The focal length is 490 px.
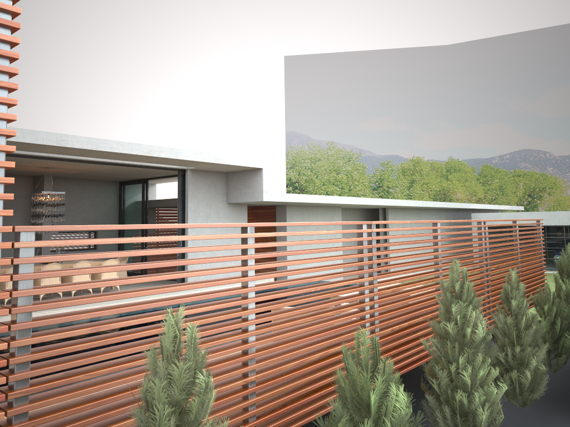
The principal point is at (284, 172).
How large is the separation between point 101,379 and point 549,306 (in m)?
7.07

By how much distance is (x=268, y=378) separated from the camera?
408cm

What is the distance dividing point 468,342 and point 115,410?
3467 mm

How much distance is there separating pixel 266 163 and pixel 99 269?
11.0 metres

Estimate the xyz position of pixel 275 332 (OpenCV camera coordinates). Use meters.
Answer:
(-0.08, 1.38, 4.22)

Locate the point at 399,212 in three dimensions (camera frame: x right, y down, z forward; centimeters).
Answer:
(530, 185, 2279)

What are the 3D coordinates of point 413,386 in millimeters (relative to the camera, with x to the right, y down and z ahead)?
(2275, 3797, 8722)

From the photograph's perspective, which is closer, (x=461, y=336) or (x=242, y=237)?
(x=242, y=237)

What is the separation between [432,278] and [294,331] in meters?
2.92

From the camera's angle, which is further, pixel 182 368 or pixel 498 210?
pixel 498 210

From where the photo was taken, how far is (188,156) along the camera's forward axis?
11.8 metres

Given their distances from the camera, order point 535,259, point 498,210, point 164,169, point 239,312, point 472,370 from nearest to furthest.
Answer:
point 239,312 < point 472,370 < point 535,259 < point 164,169 < point 498,210

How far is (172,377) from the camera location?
2270mm

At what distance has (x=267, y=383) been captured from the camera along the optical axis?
3.95 meters

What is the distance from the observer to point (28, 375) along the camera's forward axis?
8.54 feet

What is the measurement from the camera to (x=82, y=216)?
640 inches

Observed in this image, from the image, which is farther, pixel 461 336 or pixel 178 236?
pixel 461 336

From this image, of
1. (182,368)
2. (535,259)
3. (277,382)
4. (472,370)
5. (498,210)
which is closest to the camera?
(182,368)

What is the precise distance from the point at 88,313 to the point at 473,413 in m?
3.81

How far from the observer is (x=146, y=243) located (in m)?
16.1

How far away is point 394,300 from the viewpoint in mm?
5855

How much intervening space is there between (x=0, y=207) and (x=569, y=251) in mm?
9583

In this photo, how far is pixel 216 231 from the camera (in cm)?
1428
